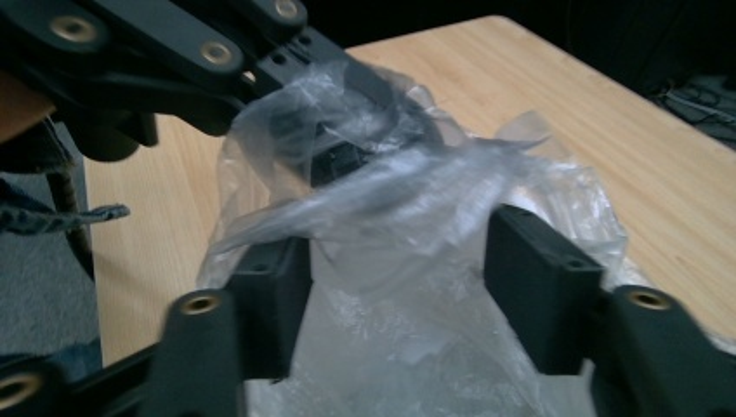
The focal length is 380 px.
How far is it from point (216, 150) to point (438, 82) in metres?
0.272

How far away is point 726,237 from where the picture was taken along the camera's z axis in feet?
1.056

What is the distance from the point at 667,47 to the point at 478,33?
50.30 inches

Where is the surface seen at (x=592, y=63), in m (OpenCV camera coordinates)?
(0.859, -0.555, 1.419)

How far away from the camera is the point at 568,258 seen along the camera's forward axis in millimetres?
76

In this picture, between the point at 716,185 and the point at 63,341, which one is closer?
the point at 716,185

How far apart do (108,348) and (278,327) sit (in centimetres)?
24.3

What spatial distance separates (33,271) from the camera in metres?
1.030

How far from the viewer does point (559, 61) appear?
505mm

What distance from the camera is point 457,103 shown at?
0.436 metres

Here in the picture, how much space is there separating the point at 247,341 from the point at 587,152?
0.412 metres

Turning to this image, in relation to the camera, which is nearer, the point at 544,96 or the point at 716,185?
the point at 716,185

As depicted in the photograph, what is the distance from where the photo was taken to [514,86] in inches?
18.22

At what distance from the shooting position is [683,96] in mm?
1587

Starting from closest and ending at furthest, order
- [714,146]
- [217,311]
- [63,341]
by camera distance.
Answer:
[217,311]
[714,146]
[63,341]

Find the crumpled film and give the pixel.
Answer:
[391, 209]

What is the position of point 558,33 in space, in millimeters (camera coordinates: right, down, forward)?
(710, -652, 1386)

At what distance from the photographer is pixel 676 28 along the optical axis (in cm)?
130.2
